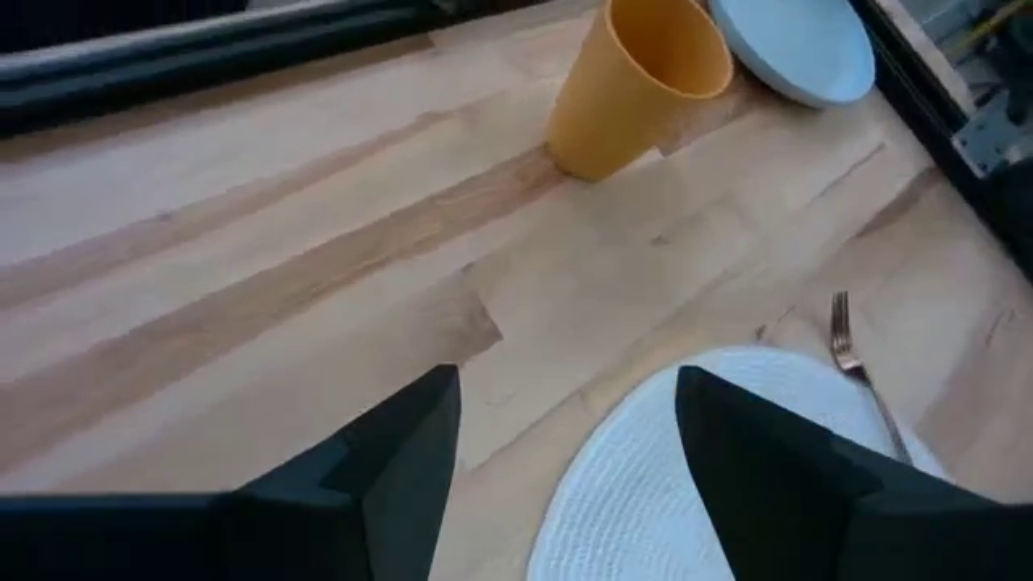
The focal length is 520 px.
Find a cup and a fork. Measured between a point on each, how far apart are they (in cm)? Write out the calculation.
Cup: at (610, 110), depth: about 28.2 cm
Fork: at (848, 362), depth: about 38.4 cm
Difference in the image plane: about 24.5 cm
Depth difference = 38.4 - 28.2 = 10.2 cm
Total distance = sqrt(difference in the image plane^2 + depth difference^2) = sqrt(24.5^2 + 10.2^2) = 26.5 cm
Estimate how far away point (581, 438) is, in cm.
28.7
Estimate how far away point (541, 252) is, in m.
0.32
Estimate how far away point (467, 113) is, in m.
0.33
